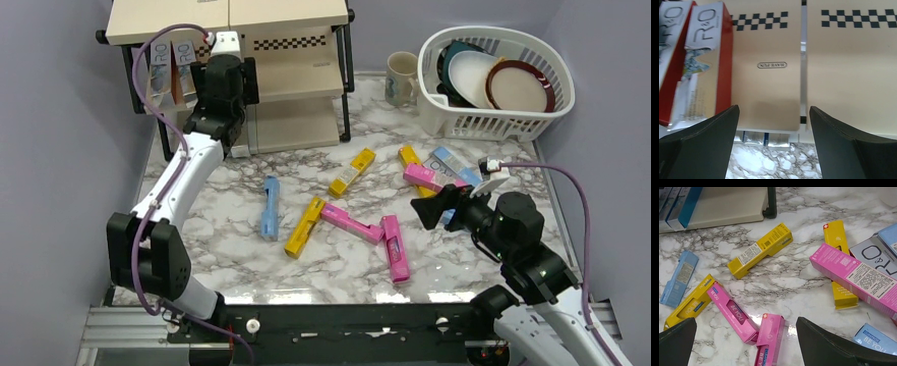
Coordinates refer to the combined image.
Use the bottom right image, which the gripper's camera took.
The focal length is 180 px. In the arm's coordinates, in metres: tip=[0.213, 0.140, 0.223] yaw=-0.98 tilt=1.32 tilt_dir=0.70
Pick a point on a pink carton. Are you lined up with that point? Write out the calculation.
Pink carton: pixel (765, 358)
Going straight down, the gripper lands at: (796, 352)
Offset right in the picture ≈ -0.051 m
Offset up in the picture ≈ -0.011 m
Picture right, in the arm's axes = (cos(yaw), sin(yaw)) = (cos(-0.98), sin(-0.98)) = (0.557, -0.830)
Picture up, in the arm's axes = (-sin(yaw), cos(yaw)) = (0.830, 0.557)
Move = offset right × picture right + offset up × picture up = -0.051 × (0.557, -0.830) + (-0.011) × (0.830, 0.557) = (-0.038, 0.036) m
Goal = tip + move = (0.213, 0.140) + (-0.038, 0.036) = (0.175, 0.176) m
Length of the move = √((-0.038)² + 0.036²) = 0.052 m
Lined up (within 0.02 m)? 0.052 ≥ 0.02, so no
